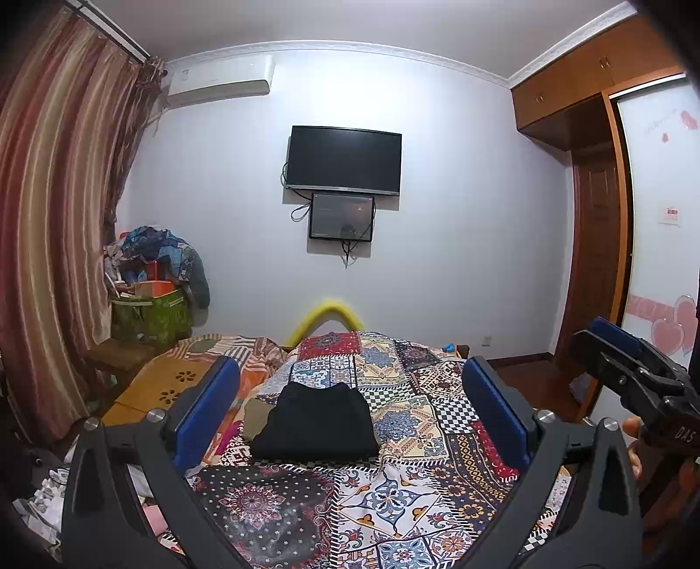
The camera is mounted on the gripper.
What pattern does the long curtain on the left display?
The curtain has vertical stripes in reddish, brown and beige tones.
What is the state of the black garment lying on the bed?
Folded
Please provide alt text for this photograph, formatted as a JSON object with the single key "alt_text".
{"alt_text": "A bedroom seen from between gripper jaws, with a bed in the foreground, two screens on a pale wall and a curtain on the left."}
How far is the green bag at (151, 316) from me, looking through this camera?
about 4 ft
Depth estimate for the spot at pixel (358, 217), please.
about 5 ft
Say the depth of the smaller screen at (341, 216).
about 5 ft
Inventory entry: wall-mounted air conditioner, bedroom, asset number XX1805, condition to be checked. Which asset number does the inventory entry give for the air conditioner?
The inventory entry gives the asset number XX1805 for the air conditioner.
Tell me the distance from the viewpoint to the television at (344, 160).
about 5 ft
